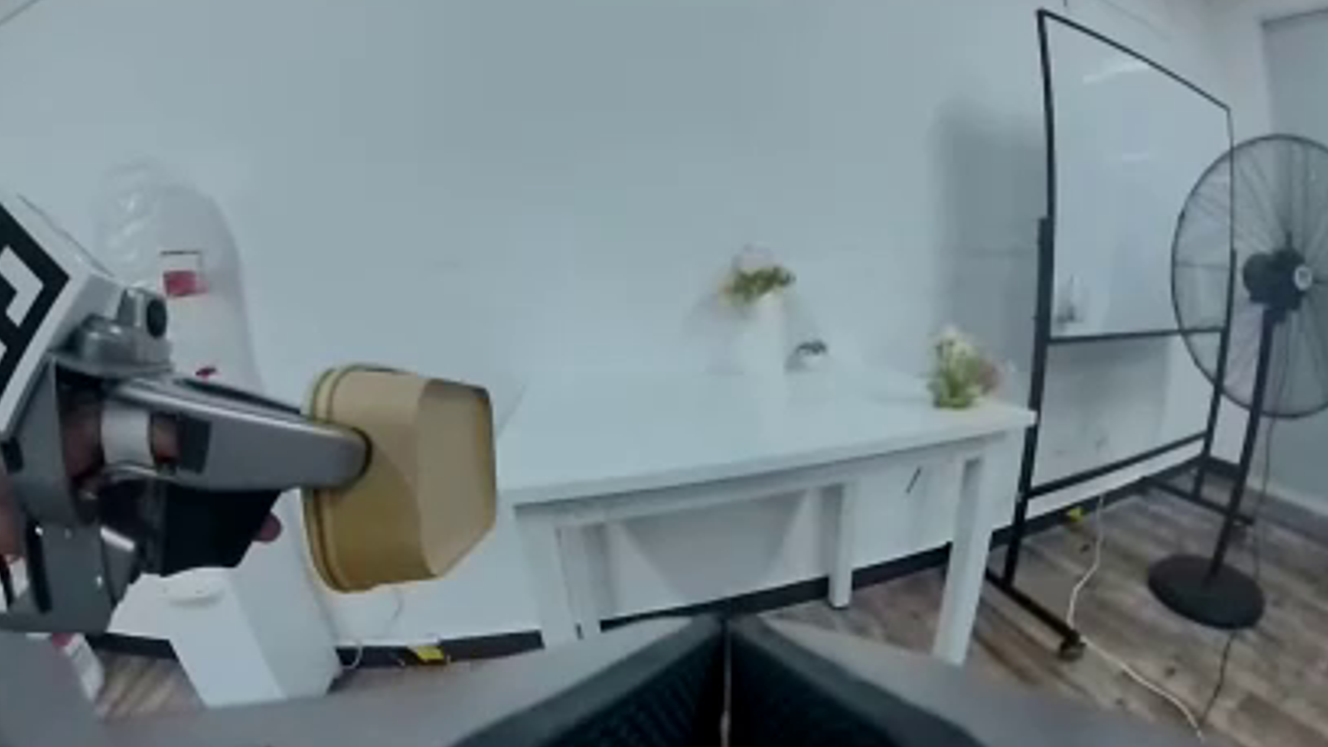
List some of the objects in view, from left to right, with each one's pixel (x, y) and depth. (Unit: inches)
- white table: [582, 461], 25.4 in
- potted flower: [755, 288], 43.9 in
- flower in white vase: [755, 275], 42.9 in
- potted flower: [960, 376], 32.7 in
- whiteboard: [1130, 138], 46.3 in

